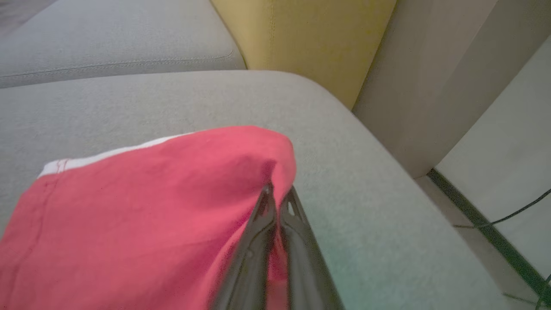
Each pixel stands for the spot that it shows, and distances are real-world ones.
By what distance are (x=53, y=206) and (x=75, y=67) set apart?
1.448ft

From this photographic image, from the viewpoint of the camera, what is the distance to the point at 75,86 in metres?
0.27

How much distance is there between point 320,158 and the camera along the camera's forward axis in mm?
231

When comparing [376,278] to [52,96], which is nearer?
[376,278]

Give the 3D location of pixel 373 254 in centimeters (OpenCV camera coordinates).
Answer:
(7.7, 6.5, 16.7)

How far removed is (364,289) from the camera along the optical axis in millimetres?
149

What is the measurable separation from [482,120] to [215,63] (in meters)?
0.73

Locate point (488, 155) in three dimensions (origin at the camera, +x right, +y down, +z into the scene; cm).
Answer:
(61.1, -4.9, 58.4)

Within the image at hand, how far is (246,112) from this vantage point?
0.27m

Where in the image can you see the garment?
(151, 207)

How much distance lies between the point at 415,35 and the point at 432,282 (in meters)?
0.51

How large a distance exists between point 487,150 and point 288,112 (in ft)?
2.16

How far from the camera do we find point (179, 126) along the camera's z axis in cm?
23.2

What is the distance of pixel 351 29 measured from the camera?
0.45 metres

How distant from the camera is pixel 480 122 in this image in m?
0.57

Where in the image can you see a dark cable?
(508, 215)

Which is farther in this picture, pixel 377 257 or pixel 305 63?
pixel 305 63

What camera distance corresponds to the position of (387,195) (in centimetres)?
21.0
